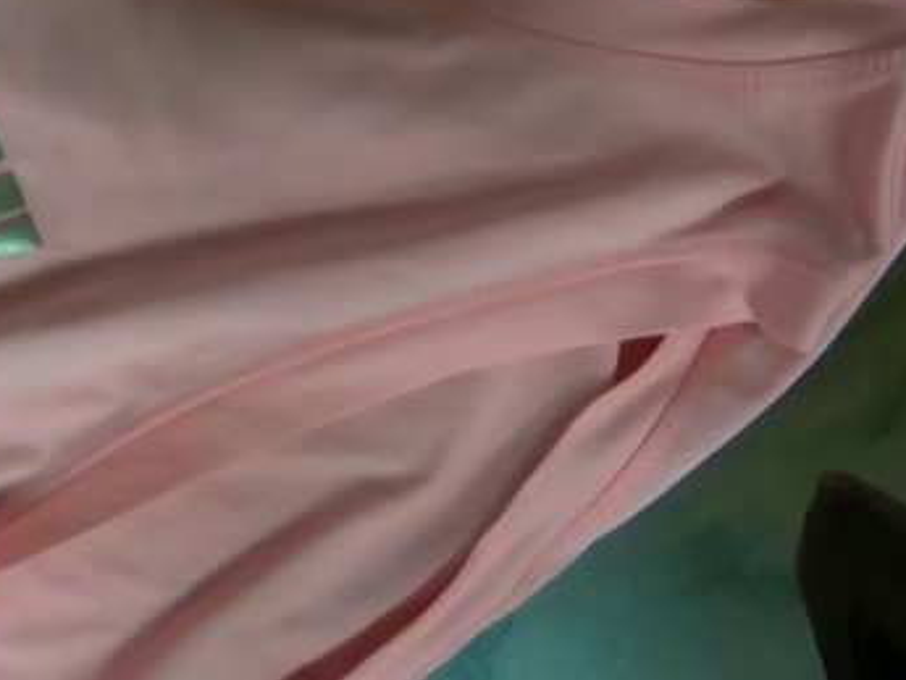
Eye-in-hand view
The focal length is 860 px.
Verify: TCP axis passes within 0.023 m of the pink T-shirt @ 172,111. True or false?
False
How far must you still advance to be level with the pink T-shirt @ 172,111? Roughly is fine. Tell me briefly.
Approximately 0.12 m.
